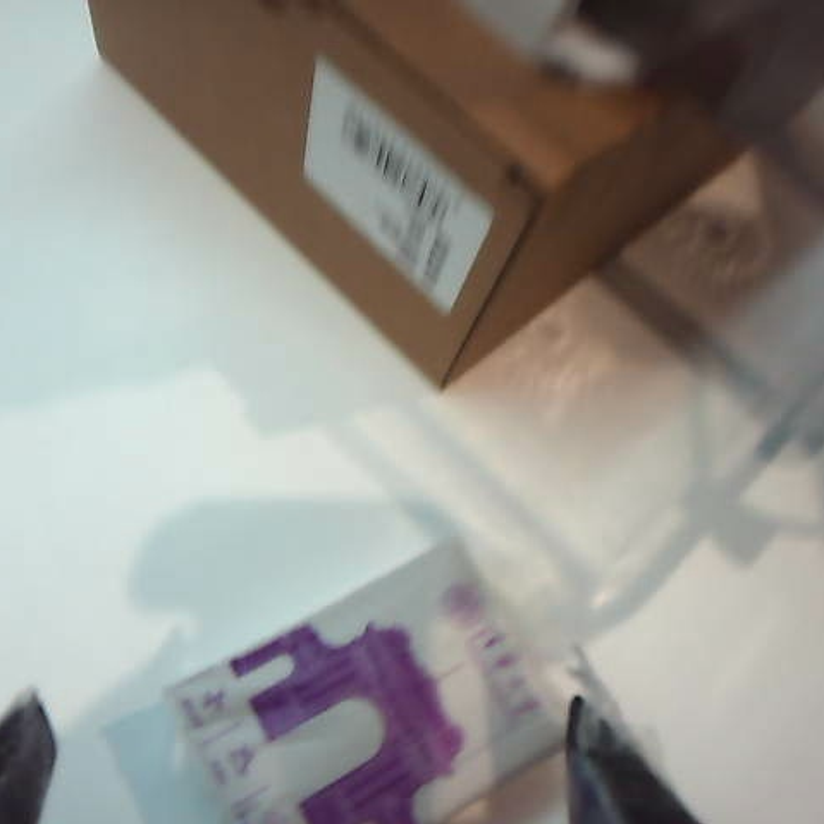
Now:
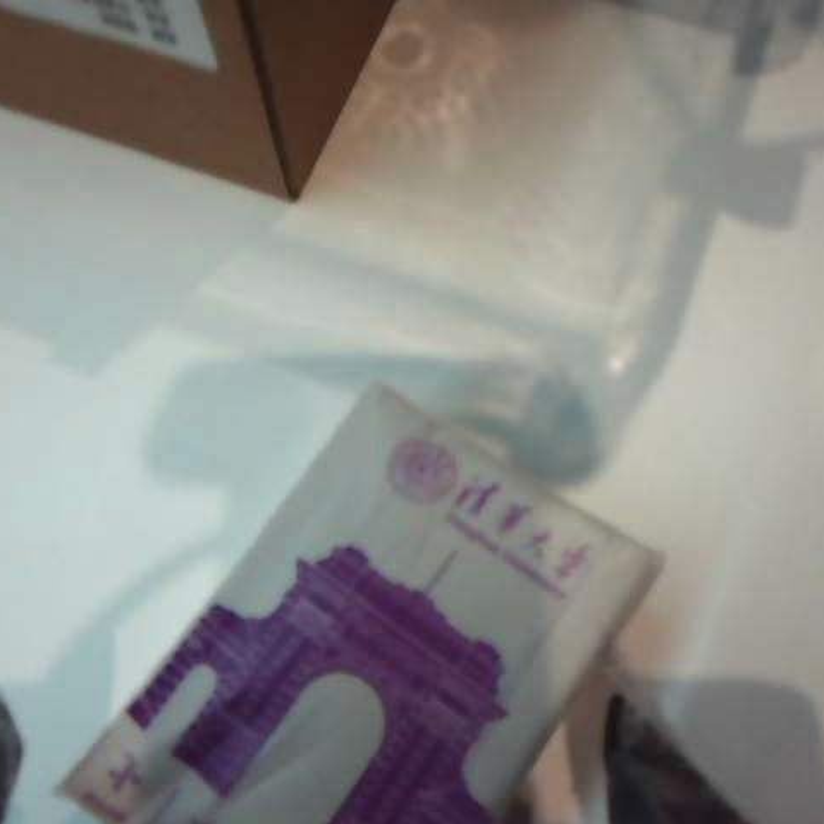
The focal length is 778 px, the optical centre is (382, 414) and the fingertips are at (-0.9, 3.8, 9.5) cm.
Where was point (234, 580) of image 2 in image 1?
[324, 615]
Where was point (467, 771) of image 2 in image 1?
[416, 798]
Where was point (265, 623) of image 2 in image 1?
[334, 650]
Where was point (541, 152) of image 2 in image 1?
[608, 441]
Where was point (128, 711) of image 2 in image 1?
[230, 662]
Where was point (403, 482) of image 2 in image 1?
[449, 608]
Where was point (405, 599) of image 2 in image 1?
[423, 677]
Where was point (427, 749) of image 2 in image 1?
[399, 772]
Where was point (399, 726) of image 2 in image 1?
[388, 750]
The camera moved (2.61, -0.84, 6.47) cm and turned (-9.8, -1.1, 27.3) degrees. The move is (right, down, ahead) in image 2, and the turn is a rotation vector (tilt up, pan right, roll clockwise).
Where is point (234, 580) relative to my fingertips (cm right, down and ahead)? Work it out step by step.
Same point in image 1: (324, 615)
Lens distortion: small
Corrected for the turn = (324, 615) rotated by (9.8, 1.1, -27.3) degrees = (405, 483)
Disparity in x = 405 - 234 = 171 px
Pixels from centre = 405 - 382 = 23 px
Depth = (focal length × move right - pixels from centre × move ahead) / disparity = (778 × 2.61 - 23 × 6.47) / 171 = (2030.58 - 148.81) / 171 = 1881.77 / 171 = 11.0 cm
Right of the camera = (x - centre x) × depth / focal length = (234 - 382) × 11.0 / 778 = -2.1 cm
Down from the camera = (y - centre y) × depth / focal length = (580 - 414) × 11.0 / 778 = 2.3 cm
From the fingertips = (right, down, depth) - fingertips = (-2.1, 2.3, 11.0) - (-0.9, 3.8, 9.5) = (-1.2, -1.5, 1.5) cm
If I closed now, would that point be between the fingertips? no
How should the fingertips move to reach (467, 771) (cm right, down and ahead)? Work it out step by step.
Same point in image 1: (416, 798)
Lens distortion: small
Corrected for the turn = (416, 798) rotated by (9.8, 1.1, -27.3) degrees = (560, 592)
Disparity in y = 592 - 771 = -179 px
Pixels from centre = 592 - 414 = 178 px
Depth = (focal length × move down - pixels from centre × move ahead) / disparity = (778 × (-0.84) - 178 × 6.47) / (-179) = (-653.52 - 1151.66) / (-179) = -1805.18 / (-179) = 10.1 cm
Right of the camera = (x - centre x) × depth / focal length = (467 - 382) × 10.1 / 778 = 1.1 cm
Down from the camera = (y - centre y) × depth / focal length = (771 - 414) × 10.1 / 778 = 4.6 cm
From the fingertips = (right, down, depth) - fingertips = (1.1, 4.6, 10.1) - (-0.9, 3.8, 9.5) = (2.0, 0.8, 0.6) cm
If I closed now, would that point be between the fingertips? maybe
